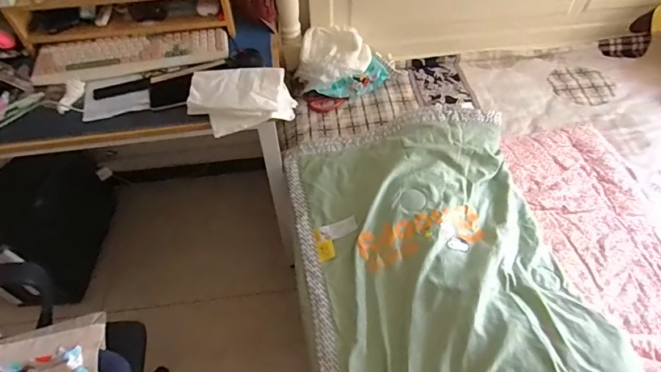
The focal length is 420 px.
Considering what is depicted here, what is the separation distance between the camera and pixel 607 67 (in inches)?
50.89

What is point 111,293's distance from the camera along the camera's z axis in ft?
4.744

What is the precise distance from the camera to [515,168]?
3.399ft

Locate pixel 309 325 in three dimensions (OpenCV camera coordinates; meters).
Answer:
(-0.042, 0.274, 0.820)

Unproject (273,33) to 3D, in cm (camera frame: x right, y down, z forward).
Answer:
(-14.5, -38.5, 105.7)

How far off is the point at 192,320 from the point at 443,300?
835mm

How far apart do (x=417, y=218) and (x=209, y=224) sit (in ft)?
3.540

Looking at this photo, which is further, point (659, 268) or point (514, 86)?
point (514, 86)

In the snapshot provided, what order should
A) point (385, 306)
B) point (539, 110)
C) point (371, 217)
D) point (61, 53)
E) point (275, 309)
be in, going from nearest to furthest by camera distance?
point (385, 306)
point (371, 217)
point (61, 53)
point (539, 110)
point (275, 309)

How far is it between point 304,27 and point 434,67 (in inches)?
16.56

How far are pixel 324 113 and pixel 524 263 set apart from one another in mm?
638

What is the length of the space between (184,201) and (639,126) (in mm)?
1541

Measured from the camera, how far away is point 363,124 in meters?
1.141

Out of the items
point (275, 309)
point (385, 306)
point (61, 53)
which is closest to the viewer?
point (385, 306)

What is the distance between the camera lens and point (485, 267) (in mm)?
773

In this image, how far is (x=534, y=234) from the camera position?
88.2 cm

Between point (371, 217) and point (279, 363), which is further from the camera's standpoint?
point (279, 363)

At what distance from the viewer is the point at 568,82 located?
49.56 inches

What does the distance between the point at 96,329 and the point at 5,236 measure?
579 millimetres

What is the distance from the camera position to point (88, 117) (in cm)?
86.8

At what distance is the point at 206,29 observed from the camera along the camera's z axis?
101.2 centimetres

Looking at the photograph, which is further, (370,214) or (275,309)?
(275,309)

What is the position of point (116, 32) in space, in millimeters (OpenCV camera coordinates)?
(-517, -369, 1005)
